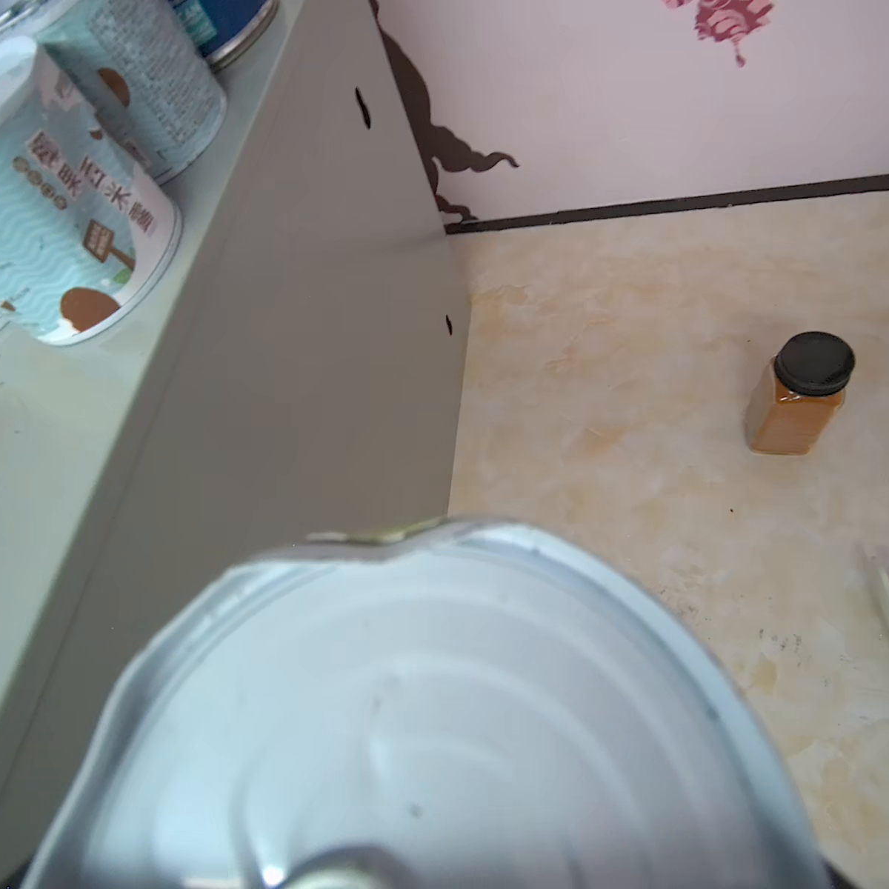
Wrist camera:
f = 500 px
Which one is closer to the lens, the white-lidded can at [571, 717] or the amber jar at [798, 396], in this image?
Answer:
white-lidded can
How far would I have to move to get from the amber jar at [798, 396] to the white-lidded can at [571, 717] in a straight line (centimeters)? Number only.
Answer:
38.5
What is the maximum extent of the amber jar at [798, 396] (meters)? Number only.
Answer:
0.102
